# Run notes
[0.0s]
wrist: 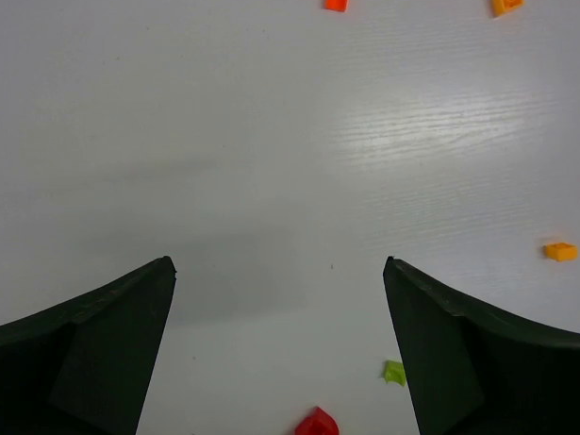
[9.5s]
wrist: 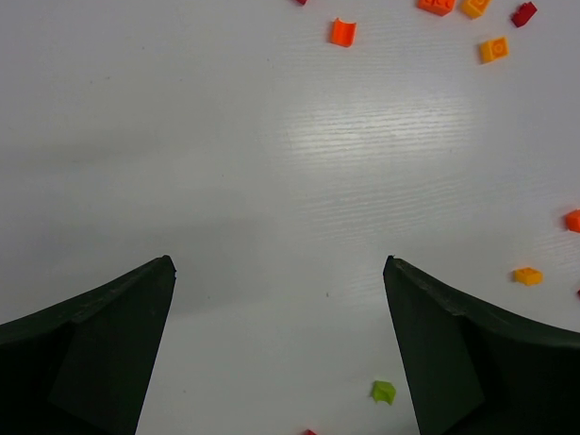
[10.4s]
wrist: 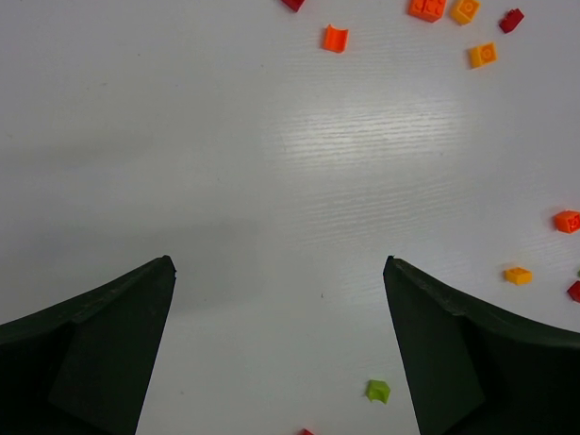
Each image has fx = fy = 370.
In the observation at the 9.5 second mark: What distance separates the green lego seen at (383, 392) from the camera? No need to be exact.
The distance between the lens and the green lego seen at (383, 392) is 13 inches.
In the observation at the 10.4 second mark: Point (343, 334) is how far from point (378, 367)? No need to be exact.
The distance of point (378, 367) from point (343, 334) is about 2 inches.
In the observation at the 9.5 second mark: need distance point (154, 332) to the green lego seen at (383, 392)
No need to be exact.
As the crow flies, point (154, 332) to the green lego seen at (383, 392) is 11 inches.
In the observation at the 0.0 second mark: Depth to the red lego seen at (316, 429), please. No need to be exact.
Seen from the camera, the red lego seen at (316, 429) lies at a depth of 13 inches.
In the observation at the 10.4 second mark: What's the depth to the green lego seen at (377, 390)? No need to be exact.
From where the picture was taken, the green lego seen at (377, 390) is about 13 inches away.
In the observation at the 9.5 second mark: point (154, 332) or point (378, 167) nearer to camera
Measured from the camera, the closer of point (154, 332) and point (378, 167) is point (154, 332).
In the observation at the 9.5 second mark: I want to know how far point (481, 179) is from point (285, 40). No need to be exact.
The estimated distance from point (285, 40) to point (481, 179) is 8 inches.
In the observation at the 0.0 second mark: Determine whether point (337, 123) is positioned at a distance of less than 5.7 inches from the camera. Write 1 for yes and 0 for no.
0
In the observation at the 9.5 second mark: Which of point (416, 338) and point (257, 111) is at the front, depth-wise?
Out of point (416, 338) and point (257, 111), closest to the camera is point (416, 338).
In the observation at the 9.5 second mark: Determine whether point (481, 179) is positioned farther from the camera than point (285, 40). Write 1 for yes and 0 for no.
1
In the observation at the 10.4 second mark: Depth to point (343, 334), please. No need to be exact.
By my estimate, point (343, 334) is 13 inches from the camera.
